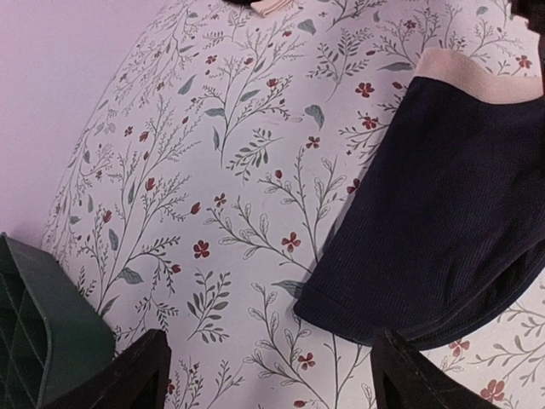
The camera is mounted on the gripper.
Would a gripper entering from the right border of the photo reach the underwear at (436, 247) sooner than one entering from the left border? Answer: yes
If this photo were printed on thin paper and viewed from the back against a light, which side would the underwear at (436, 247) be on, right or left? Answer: left
